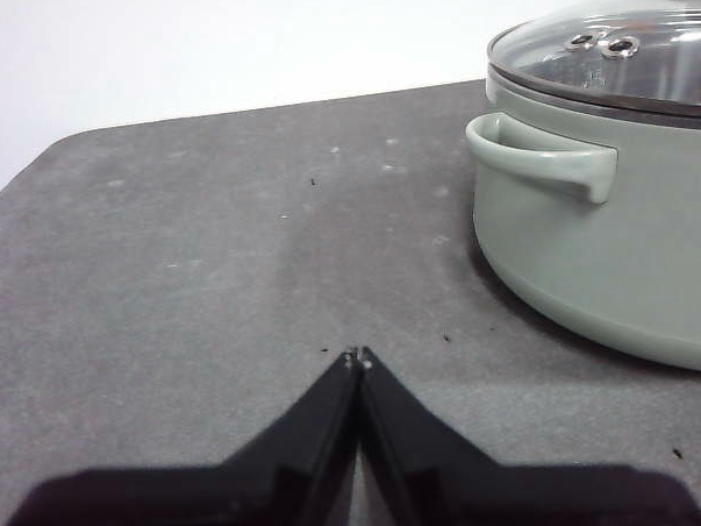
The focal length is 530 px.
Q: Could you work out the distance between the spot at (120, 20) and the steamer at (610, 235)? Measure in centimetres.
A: Straight line: 68.6 cm.
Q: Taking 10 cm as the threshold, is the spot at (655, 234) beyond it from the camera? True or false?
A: true
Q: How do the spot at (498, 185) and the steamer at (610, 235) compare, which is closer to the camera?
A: The steamer at (610, 235), it seems.
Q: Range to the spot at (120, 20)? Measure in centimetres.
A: Estimated at 69.0 cm.
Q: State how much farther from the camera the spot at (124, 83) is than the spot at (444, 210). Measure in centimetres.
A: Something like 28.6 cm.
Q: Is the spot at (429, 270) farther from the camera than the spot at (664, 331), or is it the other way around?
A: It would be the spot at (429, 270).
